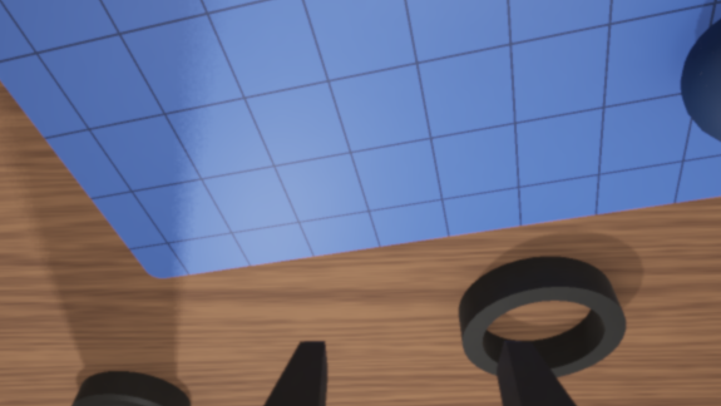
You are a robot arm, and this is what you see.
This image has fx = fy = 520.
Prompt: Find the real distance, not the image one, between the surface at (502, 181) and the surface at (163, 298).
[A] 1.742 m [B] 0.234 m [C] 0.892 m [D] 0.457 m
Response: B

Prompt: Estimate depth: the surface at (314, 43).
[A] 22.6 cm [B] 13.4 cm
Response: A

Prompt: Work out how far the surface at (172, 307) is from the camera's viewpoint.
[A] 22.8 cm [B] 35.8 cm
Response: B

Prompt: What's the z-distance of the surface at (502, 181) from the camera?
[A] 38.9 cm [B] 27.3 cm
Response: B

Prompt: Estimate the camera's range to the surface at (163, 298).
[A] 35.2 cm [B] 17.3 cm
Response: A

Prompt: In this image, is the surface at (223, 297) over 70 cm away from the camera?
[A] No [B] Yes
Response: A

